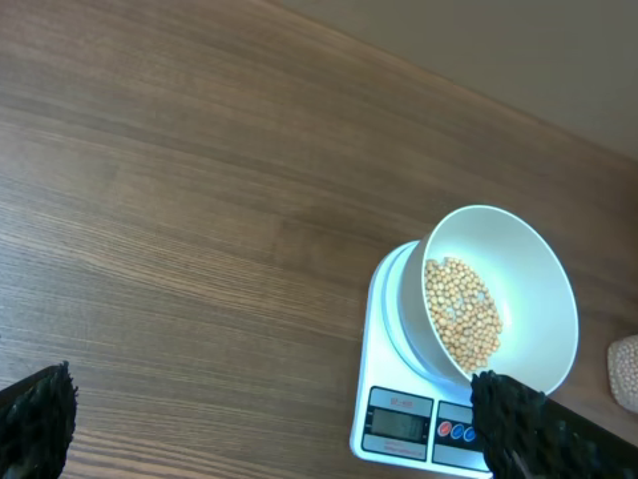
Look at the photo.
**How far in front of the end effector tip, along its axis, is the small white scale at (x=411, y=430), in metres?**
0.202 metres

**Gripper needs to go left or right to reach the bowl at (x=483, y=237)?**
Right

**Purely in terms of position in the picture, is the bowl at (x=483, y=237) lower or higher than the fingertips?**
Higher

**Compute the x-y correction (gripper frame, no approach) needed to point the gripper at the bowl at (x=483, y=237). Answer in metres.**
0.192 metres to the right / 0.109 metres down

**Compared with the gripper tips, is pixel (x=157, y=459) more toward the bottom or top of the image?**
Bottom

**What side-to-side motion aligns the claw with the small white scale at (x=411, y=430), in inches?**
4.5 inches to the right

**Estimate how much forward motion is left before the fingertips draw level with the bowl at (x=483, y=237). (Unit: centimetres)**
30.6 centimetres

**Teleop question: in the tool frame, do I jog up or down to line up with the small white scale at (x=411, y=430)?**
Down

